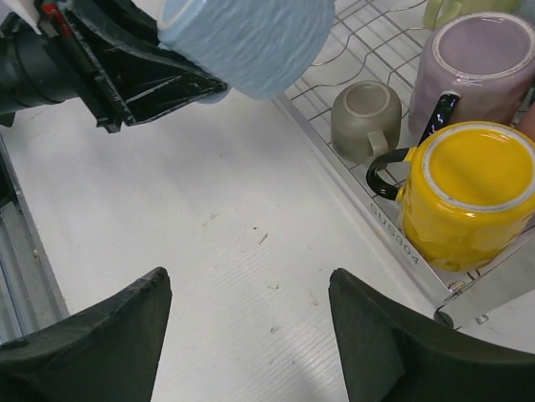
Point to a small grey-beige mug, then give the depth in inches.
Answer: (365, 117), 12.5 inches
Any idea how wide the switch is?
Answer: I'd need a view that shows the switch, and this one doesn't.
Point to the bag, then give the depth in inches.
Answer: I can't see the bag here.
